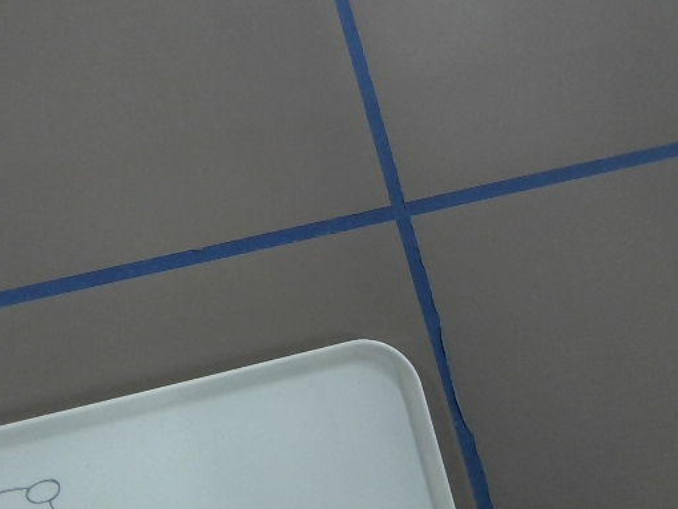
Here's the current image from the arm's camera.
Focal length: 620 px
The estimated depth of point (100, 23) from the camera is 41.7 centimeters.
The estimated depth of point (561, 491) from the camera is 37.8 centimeters.
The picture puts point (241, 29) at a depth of 42.5 centimeters.
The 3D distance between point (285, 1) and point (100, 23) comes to 12.9 centimeters.
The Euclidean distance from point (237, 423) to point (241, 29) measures 26.3 centimeters.
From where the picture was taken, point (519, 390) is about 38.9 centimeters away.
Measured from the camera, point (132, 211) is 39.1 centimeters away.
